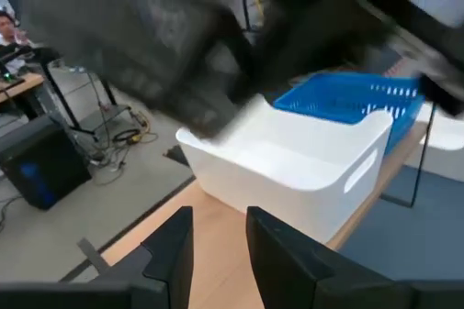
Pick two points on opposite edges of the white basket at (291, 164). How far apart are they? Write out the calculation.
True size ≈ 19.9 cm
Edges: (187, 157), (375, 179)
Size in the image = √((375 − 187)² + (179 − 157)²) = 189 px
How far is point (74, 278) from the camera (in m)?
1.67
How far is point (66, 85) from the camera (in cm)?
414.9
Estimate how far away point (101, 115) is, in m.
3.18
